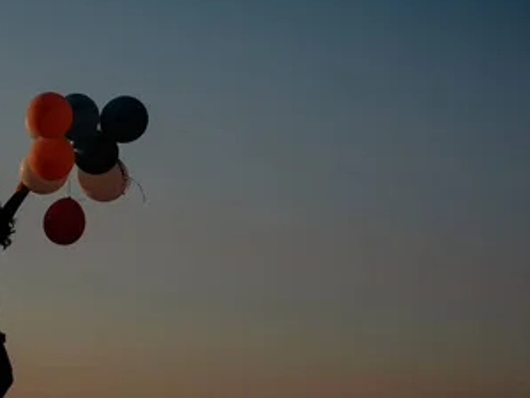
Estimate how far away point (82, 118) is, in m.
7.43
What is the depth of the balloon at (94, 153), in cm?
751.2
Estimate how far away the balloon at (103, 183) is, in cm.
769.9
